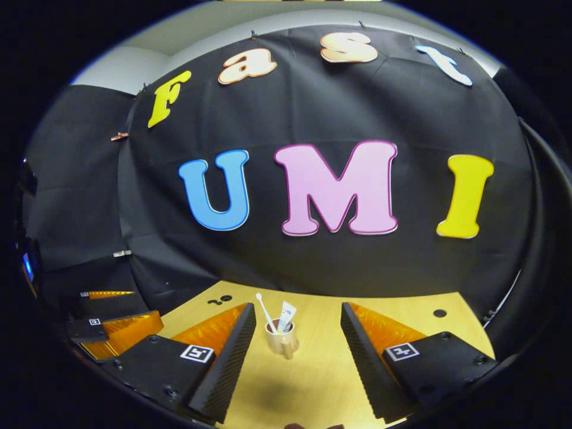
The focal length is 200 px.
how far apart the point at (352, 128) and the point at (367, 98)
Report lengths in millimeters. A rough figure will do. -> The estimated distance from the point at (367, 98) to the point at (352, 128) is 137 millimeters.
Tell me the distance between the point at (164, 132) and the point at (454, 233). Report lengths in millimeters. A rough figure will do. -> Going straight from the point at (164, 132) to the point at (454, 233) covers 1372 millimeters.
How far back from the lens is the point at (352, 128)? Report lengths in millimeters. A rough figure will do. -> The camera sees the point at (352, 128) at a depth of 508 millimeters.
what depth is the point at (164, 132) at
Report lengths in millimeters. A rough figure will do. -> Measured from the camera, the point at (164, 132) is 764 millimeters away.
